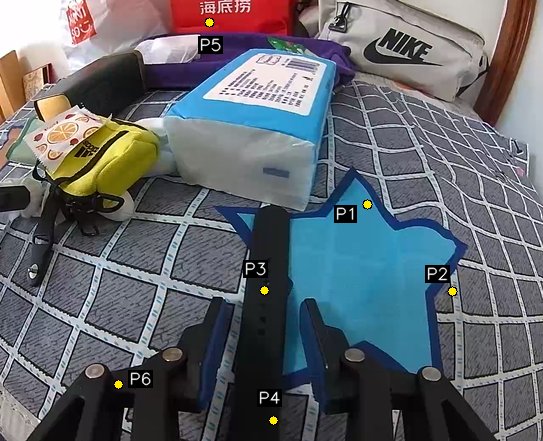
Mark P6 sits 0.055 m from the camera.
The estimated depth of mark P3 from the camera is 0.117 m.
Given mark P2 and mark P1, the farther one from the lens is mark P1.
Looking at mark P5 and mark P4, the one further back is mark P5.
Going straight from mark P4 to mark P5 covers 0.555 m.
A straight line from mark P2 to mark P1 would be 0.082 m long.
